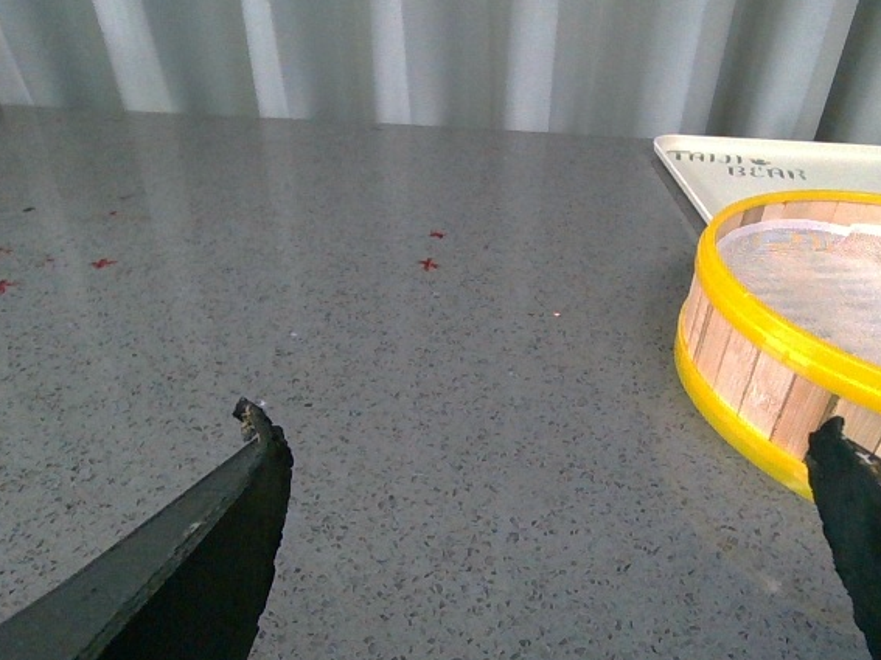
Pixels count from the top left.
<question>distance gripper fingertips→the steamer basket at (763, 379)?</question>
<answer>about 18 centimeters</answer>
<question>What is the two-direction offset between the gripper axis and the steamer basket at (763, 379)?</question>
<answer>right 10 centimeters, down 8 centimeters</answer>
